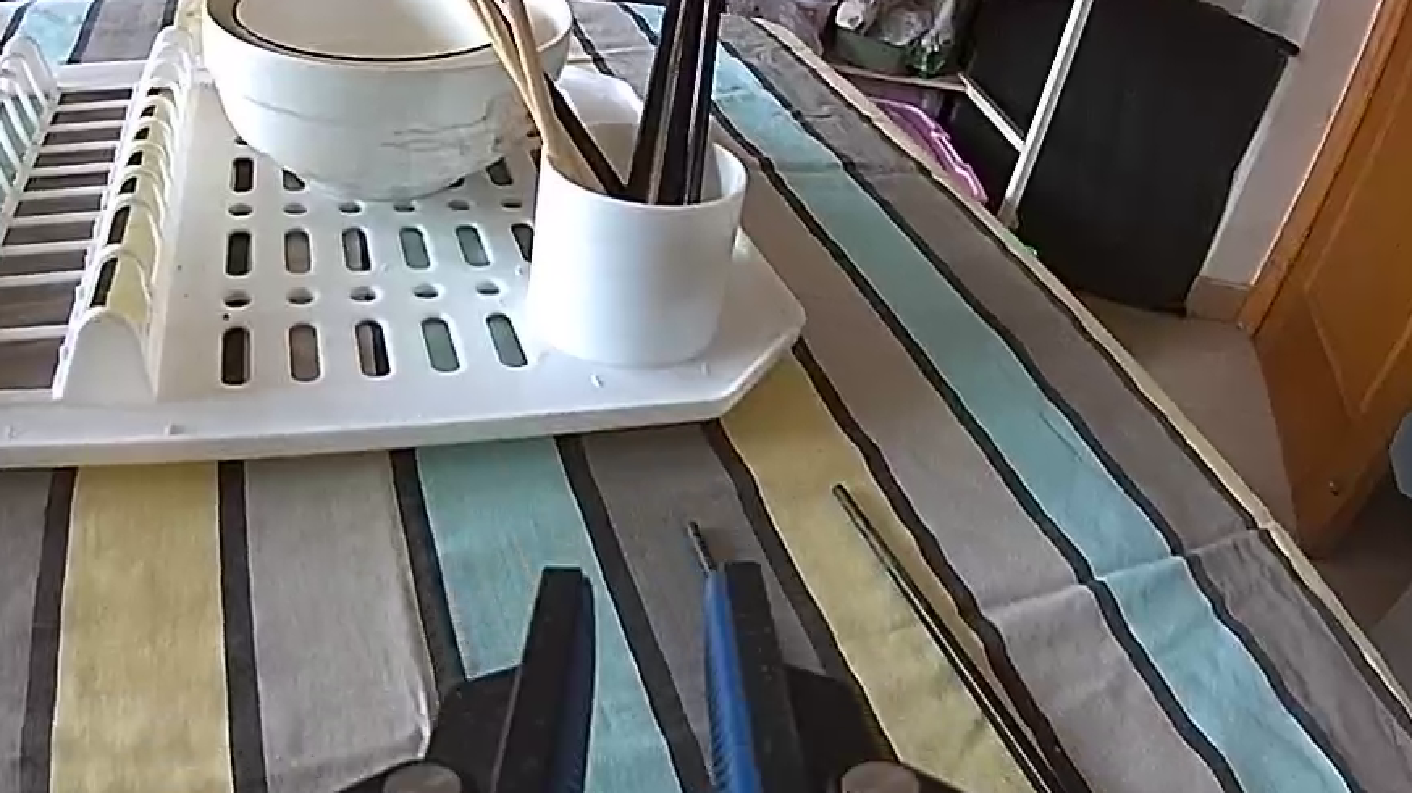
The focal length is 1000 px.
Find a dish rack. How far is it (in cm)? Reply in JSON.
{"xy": [42, 267], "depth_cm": 31.6}
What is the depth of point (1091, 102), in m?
1.721
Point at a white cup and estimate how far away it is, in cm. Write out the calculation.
Position in the image: (626, 281)
Endpoints: (533, 245), (731, 261)
Size in pixels = sqrt((731 - 533)^2 + (261 - 245)^2) = 199 px
True size: about 6.4 cm
Distance = focal length * true size / size in pixels = 1000 * 6.4 / 199 = 32.2 cm
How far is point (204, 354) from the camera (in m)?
0.298
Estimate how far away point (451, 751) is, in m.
0.086
